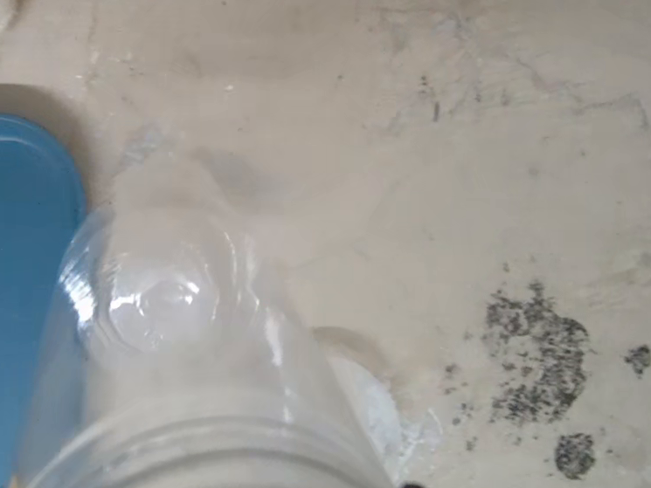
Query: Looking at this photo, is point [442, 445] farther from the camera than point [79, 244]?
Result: yes
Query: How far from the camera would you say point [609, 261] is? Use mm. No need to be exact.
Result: Point [609, 261] sits about 294 mm away.
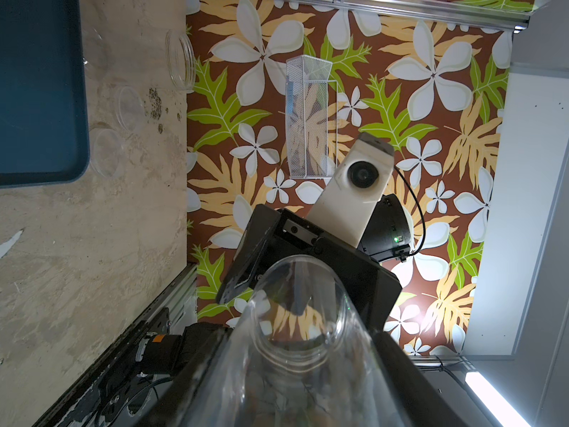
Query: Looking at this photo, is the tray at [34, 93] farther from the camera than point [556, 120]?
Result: no
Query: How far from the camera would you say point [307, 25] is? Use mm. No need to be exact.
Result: Point [307, 25] sits about 663 mm away.
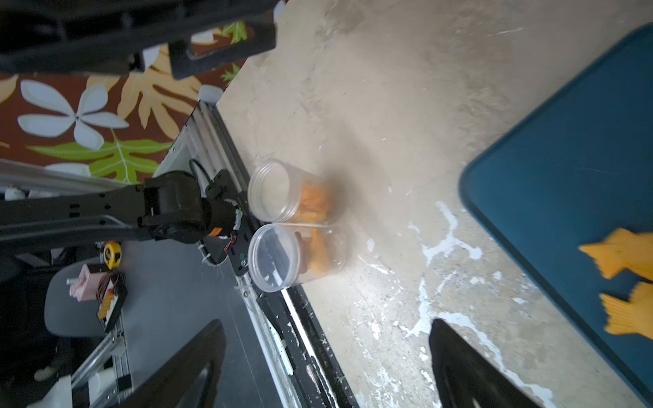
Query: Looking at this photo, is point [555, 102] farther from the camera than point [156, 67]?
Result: no
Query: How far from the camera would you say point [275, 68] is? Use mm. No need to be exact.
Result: Point [275, 68] sits about 444 mm away.
